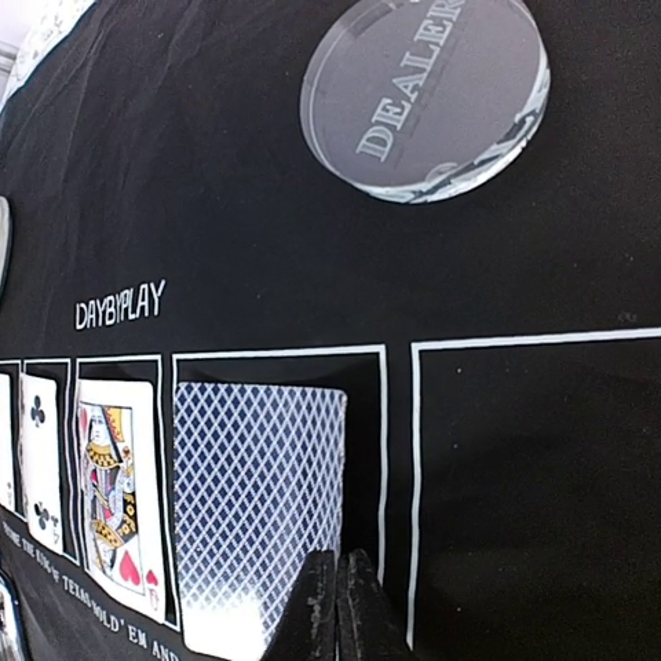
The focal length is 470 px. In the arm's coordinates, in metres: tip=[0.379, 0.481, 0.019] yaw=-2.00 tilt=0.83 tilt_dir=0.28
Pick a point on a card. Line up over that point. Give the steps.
Card: pixel (114, 409)
Going straight down, the gripper lands at: (350, 561)
Error right in the image ≈ -0.091 m
Error up in the image ≈ 0.034 m
Image right, in the arm's axes = (cos(yaw), sin(yaw)) = (cos(-2.00), sin(-2.00)) = (-0.416, -0.909)
Image up, in the arm's axes = (-sin(yaw), cos(yaw)) = (0.909, -0.416)
Move = error right * image right + error up * image up = -0.091 * (-0.416, -0.909) + 0.034 * (0.909, -0.416) = (0.069, 0.069) m
Target = tip + move = (0.379, 0.481) + (0.069, 0.069) = (0.448, 0.550) m
Length of the move = sqrt(0.069^2 + 0.069^2) = 0.098 m
Lined up already (within 0.02 m)? 0.098 >= 0.02, so no
